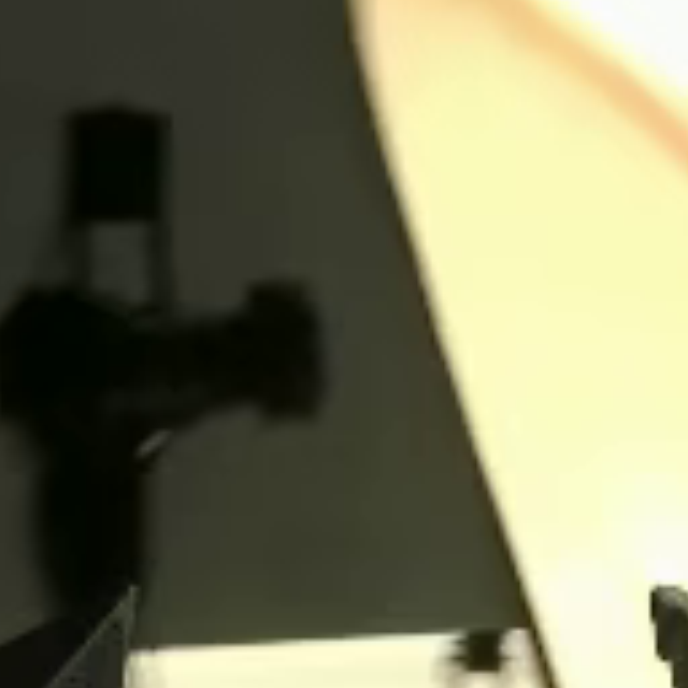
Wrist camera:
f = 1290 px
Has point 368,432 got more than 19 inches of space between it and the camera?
No.

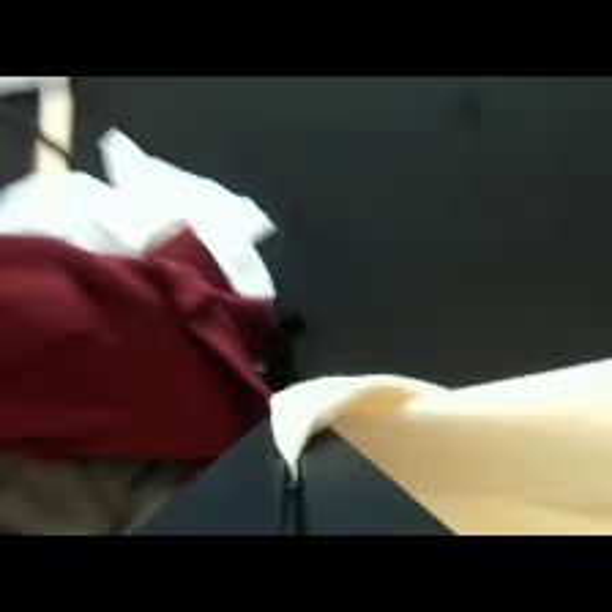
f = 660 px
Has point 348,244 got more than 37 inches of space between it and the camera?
No.

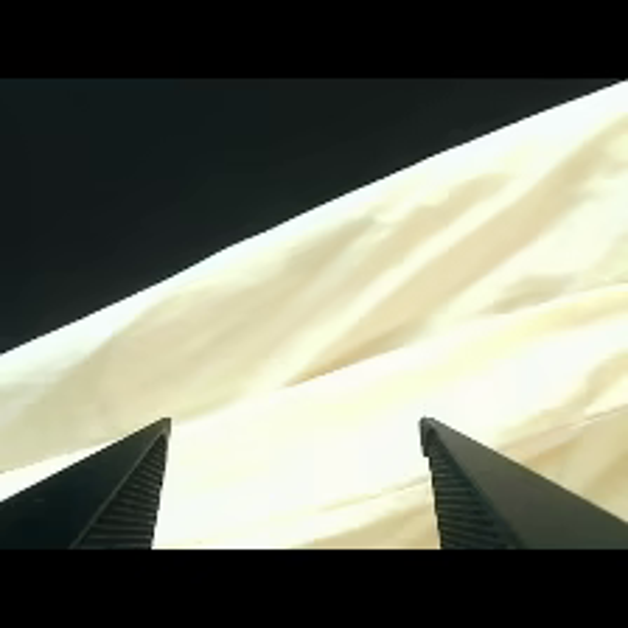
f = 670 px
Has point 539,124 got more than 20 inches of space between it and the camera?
No.

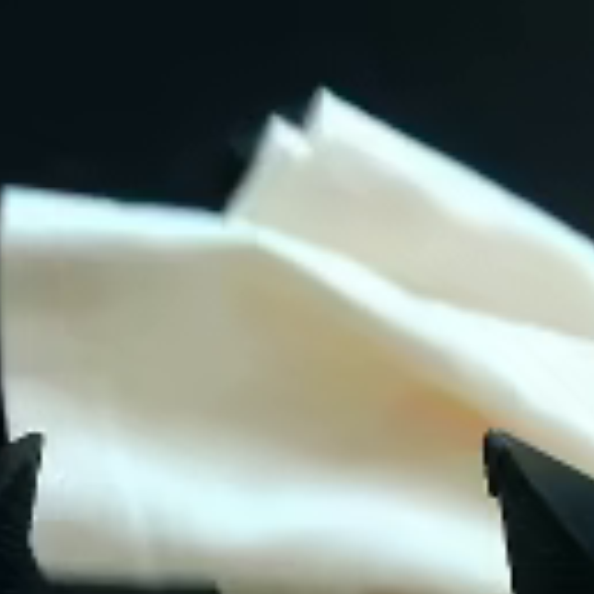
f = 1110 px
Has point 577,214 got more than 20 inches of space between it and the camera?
No.

